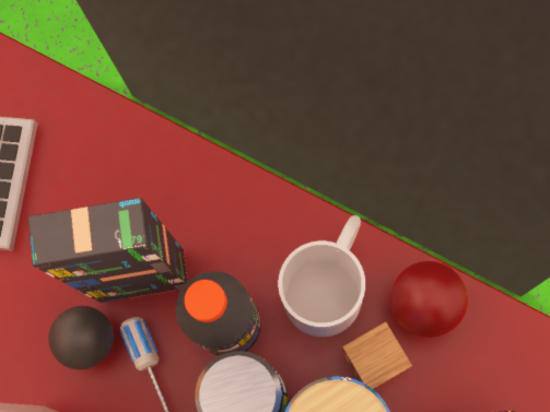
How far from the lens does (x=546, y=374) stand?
72.3 cm

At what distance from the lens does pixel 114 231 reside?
1.939 feet

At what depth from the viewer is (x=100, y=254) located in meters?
0.588

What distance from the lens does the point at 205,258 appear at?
2.528 feet

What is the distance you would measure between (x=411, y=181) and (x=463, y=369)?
0.640 metres

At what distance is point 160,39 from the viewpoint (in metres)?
1.351

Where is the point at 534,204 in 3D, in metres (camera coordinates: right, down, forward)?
(0.365, -0.002, 1.152)

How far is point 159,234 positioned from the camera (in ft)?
2.127

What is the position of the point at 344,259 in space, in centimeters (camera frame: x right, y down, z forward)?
(6.1, 4.7, 71.3)

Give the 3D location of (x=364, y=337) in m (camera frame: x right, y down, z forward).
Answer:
(0.077, 0.113, 0.700)

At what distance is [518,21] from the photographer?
0.764 meters

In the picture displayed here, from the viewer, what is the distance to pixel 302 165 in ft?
5.214

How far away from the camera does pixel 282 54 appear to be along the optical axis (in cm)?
113.3
